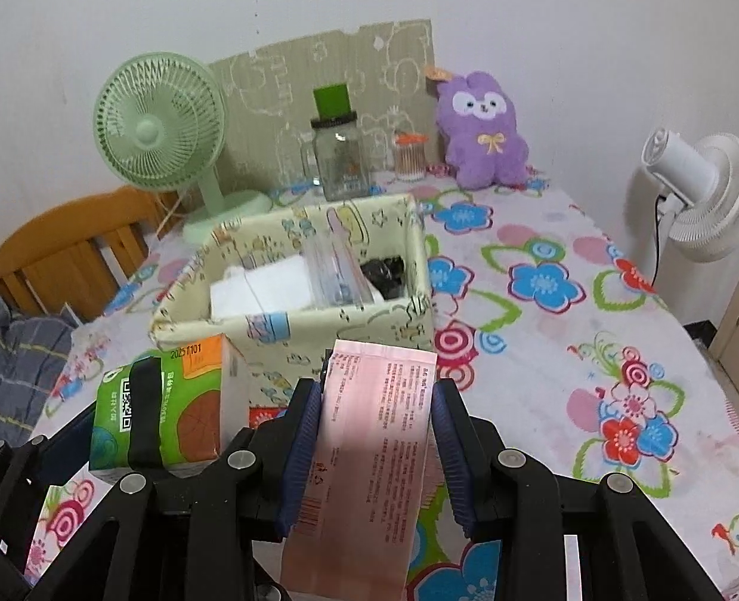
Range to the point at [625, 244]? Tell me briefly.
76.3 centimetres from the camera.
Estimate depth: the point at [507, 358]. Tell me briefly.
28.0 centimetres from the camera.
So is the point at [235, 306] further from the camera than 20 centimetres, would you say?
Yep
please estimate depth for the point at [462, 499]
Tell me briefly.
7.4 centimetres.
